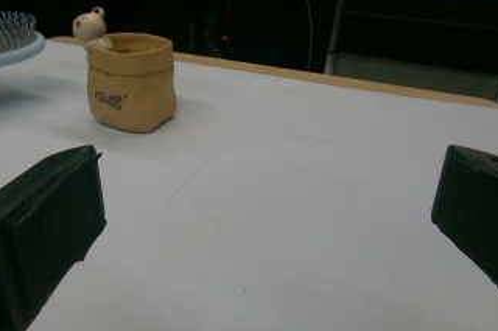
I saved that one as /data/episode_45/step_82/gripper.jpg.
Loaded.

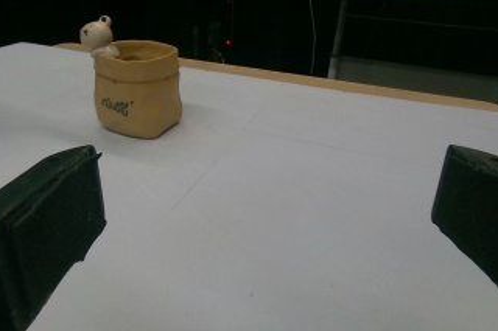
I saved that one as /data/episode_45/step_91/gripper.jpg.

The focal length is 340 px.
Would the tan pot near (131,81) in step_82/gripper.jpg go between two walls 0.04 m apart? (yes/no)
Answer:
no
